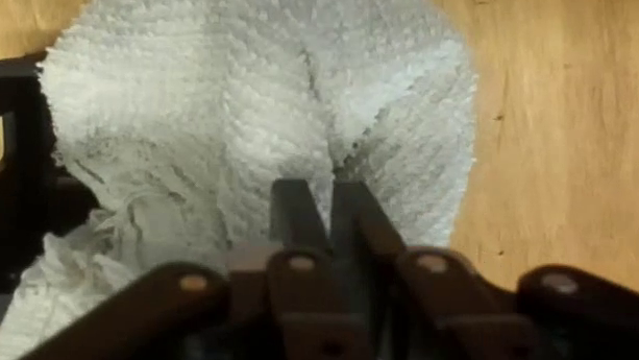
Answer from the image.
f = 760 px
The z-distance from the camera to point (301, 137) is 0.163 m.
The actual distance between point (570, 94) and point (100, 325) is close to 0.329 m.
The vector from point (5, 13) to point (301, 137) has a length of 0.224 m.
